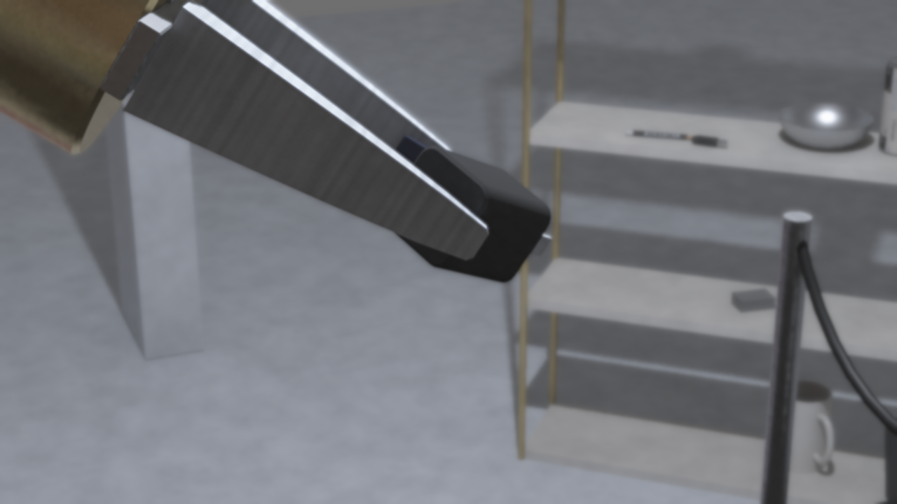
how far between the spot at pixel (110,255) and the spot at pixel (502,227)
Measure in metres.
2.77

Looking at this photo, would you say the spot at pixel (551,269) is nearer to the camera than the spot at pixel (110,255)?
yep

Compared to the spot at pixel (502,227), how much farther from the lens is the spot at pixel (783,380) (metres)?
0.37

